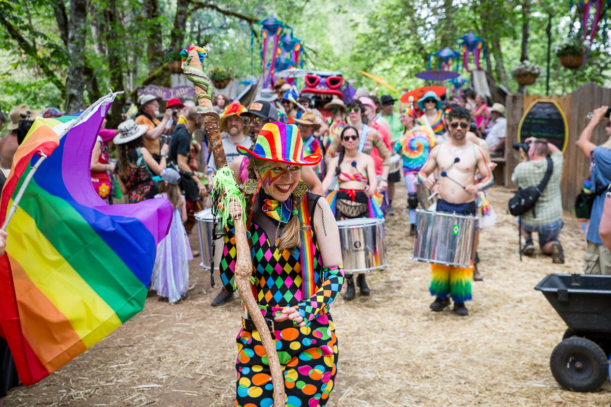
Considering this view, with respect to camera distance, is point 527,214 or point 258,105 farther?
point 527,214

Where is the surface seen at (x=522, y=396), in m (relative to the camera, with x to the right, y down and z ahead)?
(1.67, 1.48, 4.18)

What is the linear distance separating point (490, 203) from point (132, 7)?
28.8 feet

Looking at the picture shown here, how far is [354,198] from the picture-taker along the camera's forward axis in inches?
255

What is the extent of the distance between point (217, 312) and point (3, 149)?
2.73 meters

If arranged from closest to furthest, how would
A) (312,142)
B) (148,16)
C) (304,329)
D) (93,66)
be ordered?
(304,329), (312,142), (93,66), (148,16)

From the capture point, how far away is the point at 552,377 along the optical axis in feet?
14.7

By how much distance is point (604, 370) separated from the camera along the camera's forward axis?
411 centimetres

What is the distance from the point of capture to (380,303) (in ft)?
21.4

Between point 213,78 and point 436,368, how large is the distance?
12203 millimetres

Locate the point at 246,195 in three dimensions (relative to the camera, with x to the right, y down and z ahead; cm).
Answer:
(-30, -4, 271)

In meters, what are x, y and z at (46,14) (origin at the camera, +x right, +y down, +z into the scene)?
(-6.03, -4.39, 12.62)

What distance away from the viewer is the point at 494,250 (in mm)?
9070

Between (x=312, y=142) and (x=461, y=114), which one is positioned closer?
(x=461, y=114)

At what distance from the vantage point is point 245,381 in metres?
2.60

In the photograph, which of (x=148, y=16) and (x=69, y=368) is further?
(x=148, y=16)

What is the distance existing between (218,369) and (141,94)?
22.7 feet

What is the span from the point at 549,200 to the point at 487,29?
11.1 meters

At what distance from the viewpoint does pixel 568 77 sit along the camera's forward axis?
1978 centimetres

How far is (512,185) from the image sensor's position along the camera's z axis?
1411 cm

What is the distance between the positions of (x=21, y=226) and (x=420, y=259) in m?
4.12

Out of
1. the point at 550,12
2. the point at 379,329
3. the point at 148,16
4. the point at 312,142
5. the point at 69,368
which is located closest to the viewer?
the point at 69,368

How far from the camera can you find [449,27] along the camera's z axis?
709 inches
